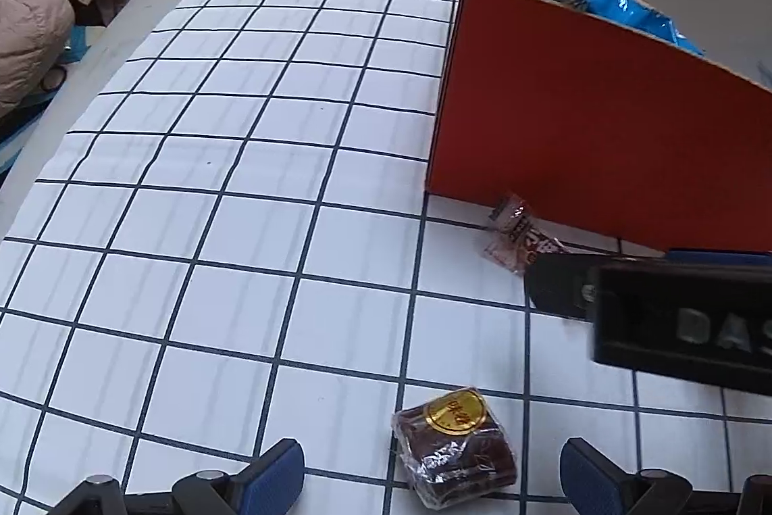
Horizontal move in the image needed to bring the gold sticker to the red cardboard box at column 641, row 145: right.
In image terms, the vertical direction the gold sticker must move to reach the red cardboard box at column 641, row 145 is up.
